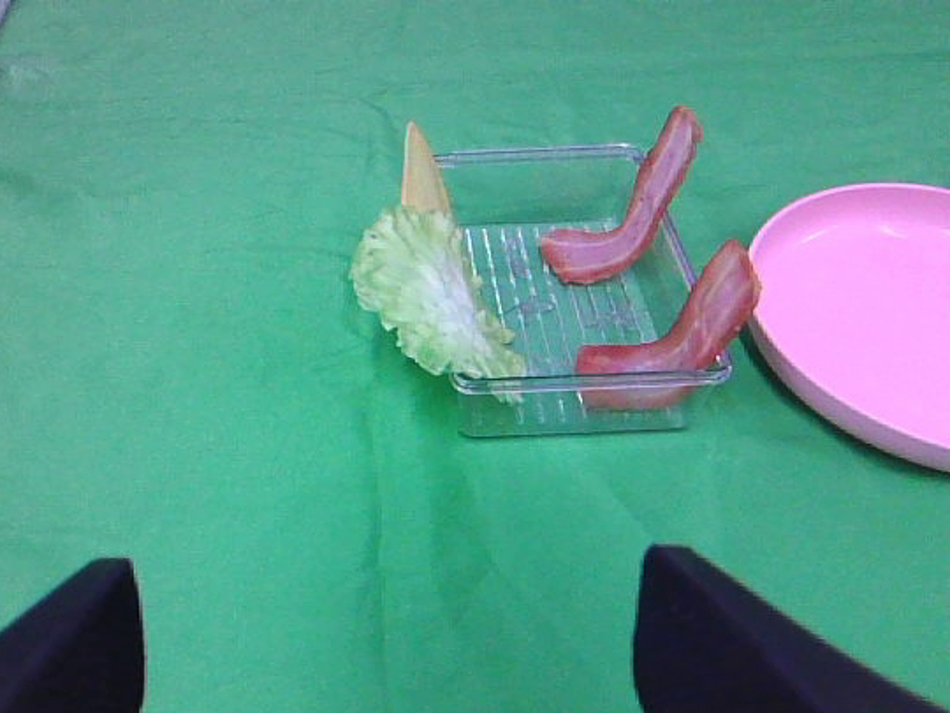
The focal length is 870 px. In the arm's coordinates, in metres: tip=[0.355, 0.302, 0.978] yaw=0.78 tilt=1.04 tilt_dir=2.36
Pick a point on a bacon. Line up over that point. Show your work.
Bacon: at (584, 256)
Where the gripper would land: below the picture
Gap right in the picture ≈ 0.126 m
Gap up in the picture ≈ 0.342 m
Picture right, in the arm's axes = (cos(yaw), sin(yaw)) = (cos(0.78), sin(0.78)) = (0.711, 0.703)
Picture up, in the arm's axes = (-sin(yaw), cos(yaw)) = (-0.703, 0.711)
Move = gap right · picture right + gap up · picture up = 0.126 · (0.711, 0.703) + 0.342 · (-0.703, 0.711) = (-0.151, 0.332) m
Goal = tip + move = (0.355, 0.302) + (-0.151, 0.332) = (0.204, 0.634) m
Length of the move = √((-0.151)² + 0.332²) = 0.365 m
Lined up before the move (within 0.02 m)? 0.365 ≥ 0.02, so no
